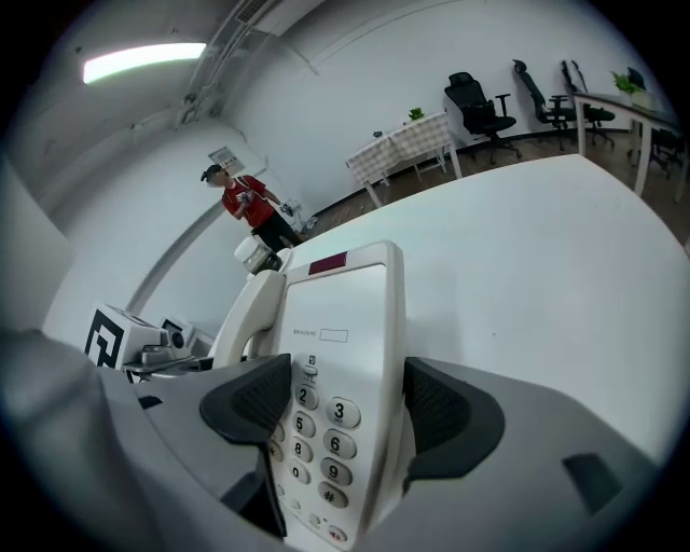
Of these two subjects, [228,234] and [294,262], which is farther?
[228,234]

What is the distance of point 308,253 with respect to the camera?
0.336 metres

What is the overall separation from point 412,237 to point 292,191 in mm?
3445

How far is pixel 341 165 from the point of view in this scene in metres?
2.427

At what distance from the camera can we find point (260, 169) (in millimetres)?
2459

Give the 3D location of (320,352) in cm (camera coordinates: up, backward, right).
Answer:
(-4.6, -9.5, -1.5)

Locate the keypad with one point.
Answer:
(322, 438)

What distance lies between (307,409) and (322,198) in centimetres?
337.9

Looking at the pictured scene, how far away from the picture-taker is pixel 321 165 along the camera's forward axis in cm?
248.2

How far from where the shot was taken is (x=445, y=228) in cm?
16.8

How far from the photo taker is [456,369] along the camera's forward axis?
6.1 centimetres

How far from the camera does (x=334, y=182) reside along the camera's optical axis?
2697 millimetres

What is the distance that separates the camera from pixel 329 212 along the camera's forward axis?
10.322 feet

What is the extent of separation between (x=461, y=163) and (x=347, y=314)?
2557 mm

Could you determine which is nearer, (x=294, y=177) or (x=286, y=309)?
(x=286, y=309)

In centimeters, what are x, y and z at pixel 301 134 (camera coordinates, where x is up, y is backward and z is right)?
(232.4, -208.8, -71.9)

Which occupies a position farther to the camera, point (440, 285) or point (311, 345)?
point (440, 285)

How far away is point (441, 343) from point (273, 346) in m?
0.139
